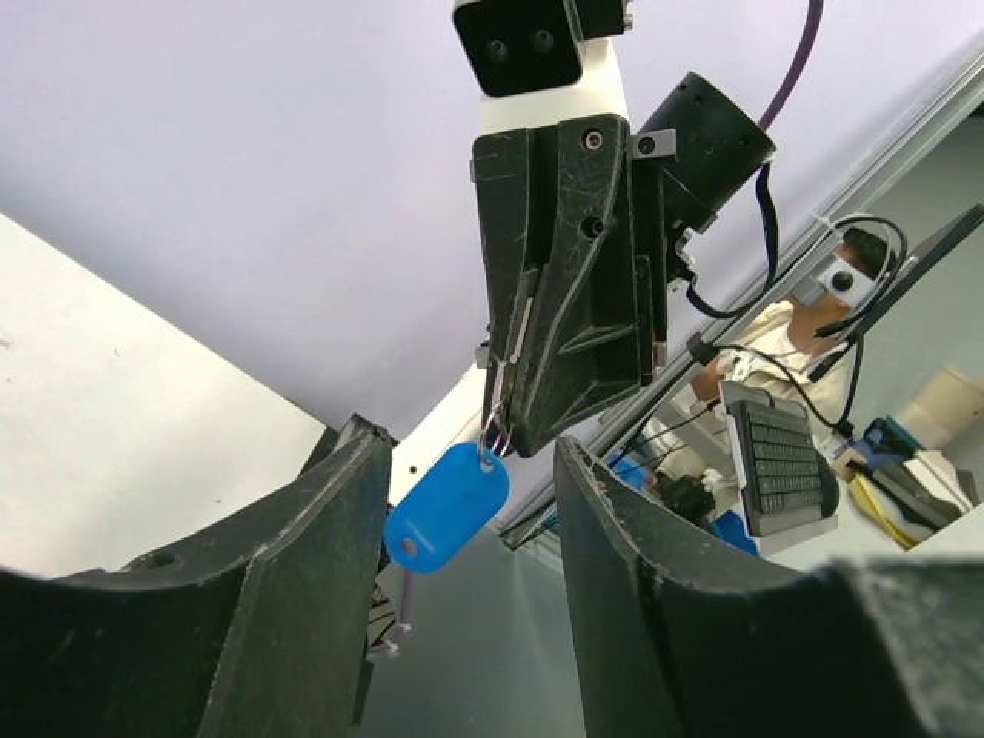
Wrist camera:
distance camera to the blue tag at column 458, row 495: 16.9 cm.
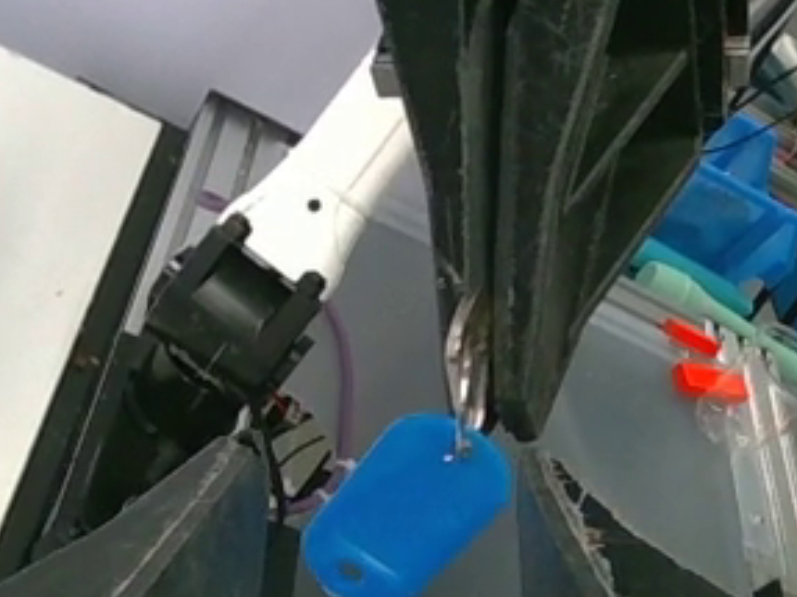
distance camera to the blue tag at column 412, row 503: 17.3 cm.
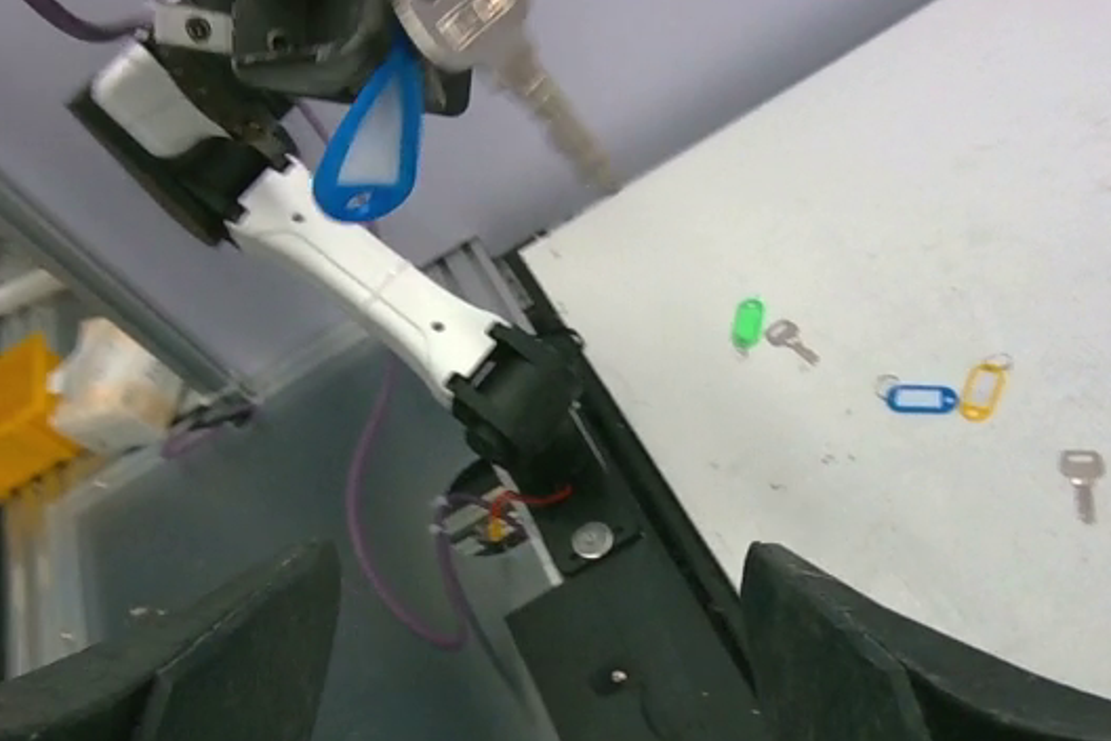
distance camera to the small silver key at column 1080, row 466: 54.4 cm.
